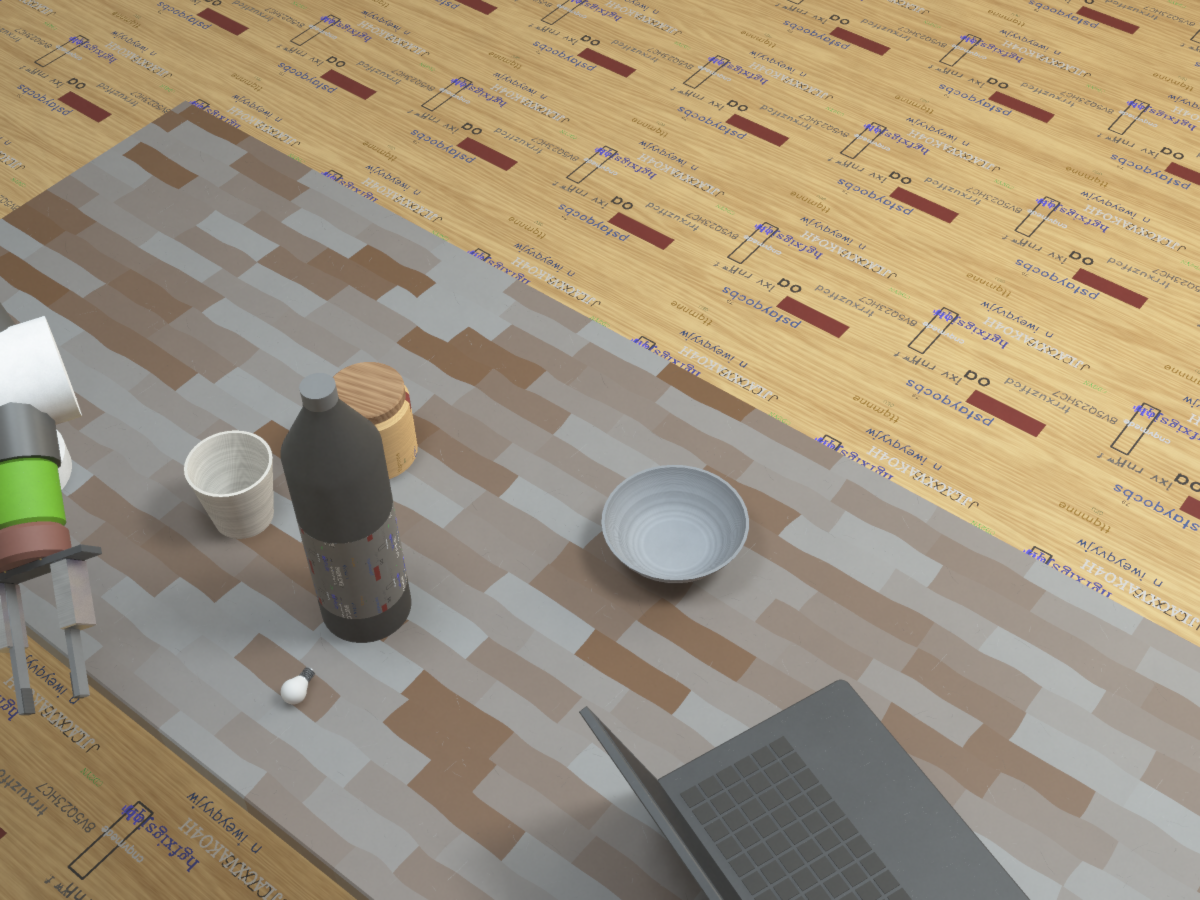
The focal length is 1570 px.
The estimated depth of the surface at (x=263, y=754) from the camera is 1.42 m.
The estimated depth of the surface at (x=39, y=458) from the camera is 1.20 m.
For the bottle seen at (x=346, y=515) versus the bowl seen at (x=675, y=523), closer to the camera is the bottle.
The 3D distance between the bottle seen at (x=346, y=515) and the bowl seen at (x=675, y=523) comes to 0.37 m.
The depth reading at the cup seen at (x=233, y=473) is 1.60 m.
